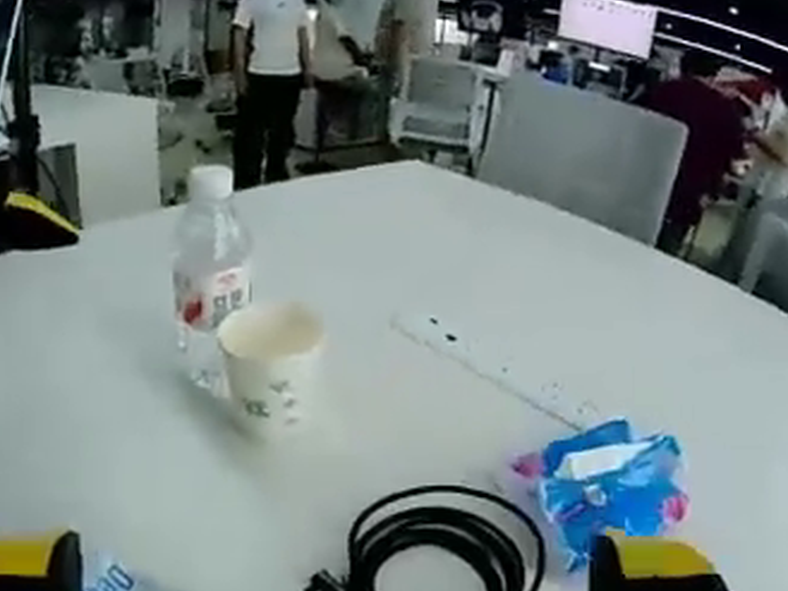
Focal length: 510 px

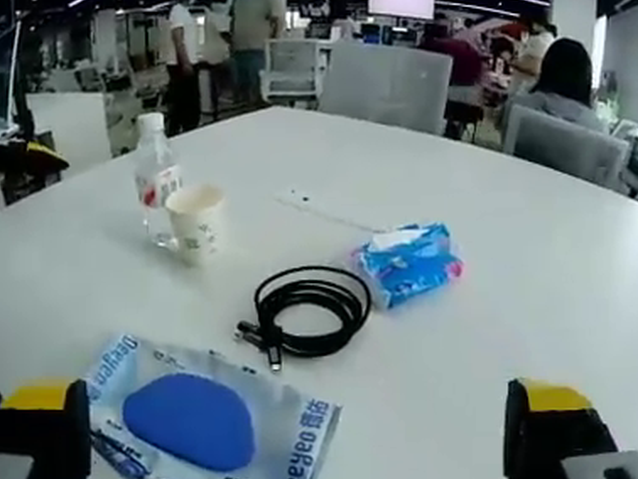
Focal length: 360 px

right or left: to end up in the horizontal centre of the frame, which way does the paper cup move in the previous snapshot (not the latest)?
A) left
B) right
B
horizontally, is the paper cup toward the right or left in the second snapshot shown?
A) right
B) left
B
